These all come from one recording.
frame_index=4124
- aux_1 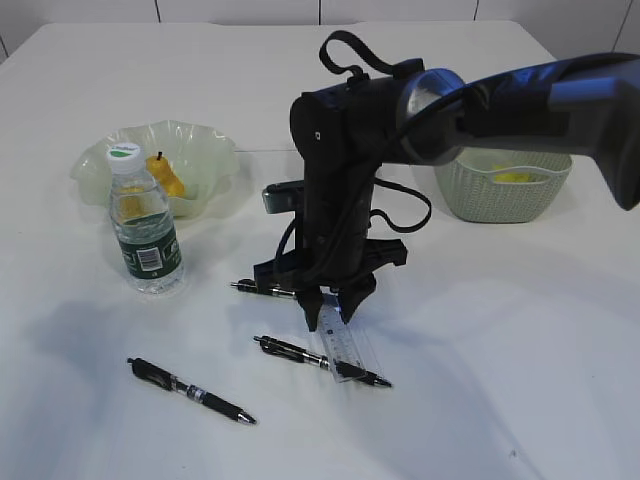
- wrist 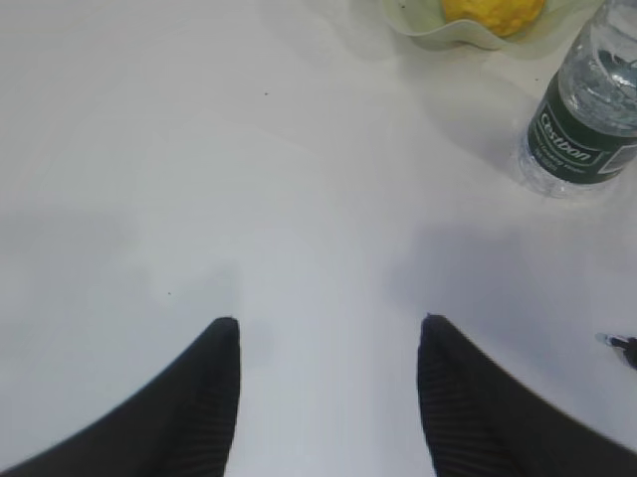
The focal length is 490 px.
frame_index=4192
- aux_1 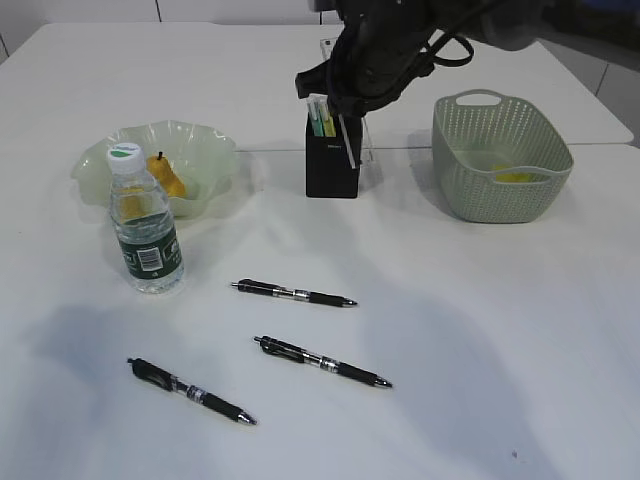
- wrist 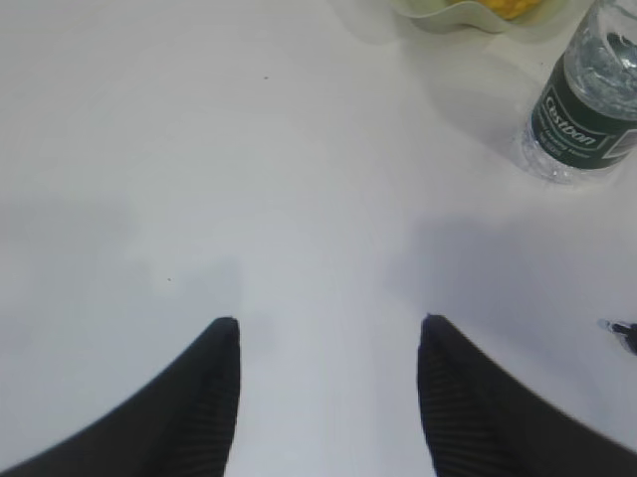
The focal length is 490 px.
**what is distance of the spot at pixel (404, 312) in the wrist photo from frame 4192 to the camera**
About 29.4cm

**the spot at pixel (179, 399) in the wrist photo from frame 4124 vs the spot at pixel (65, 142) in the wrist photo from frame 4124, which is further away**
The spot at pixel (65, 142) in the wrist photo from frame 4124

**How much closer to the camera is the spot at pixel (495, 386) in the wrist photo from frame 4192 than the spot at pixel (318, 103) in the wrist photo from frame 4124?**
27.2cm

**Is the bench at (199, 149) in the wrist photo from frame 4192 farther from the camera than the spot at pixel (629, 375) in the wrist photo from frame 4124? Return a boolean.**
True

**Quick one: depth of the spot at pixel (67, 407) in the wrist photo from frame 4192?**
About 29.6cm

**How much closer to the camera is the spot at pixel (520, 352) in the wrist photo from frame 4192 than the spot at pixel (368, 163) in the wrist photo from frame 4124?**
5.6cm

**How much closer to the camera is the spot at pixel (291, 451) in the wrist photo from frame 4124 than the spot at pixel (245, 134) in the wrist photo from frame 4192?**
6.8cm

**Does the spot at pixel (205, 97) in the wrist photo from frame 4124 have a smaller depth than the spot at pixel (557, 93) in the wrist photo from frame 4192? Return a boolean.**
False

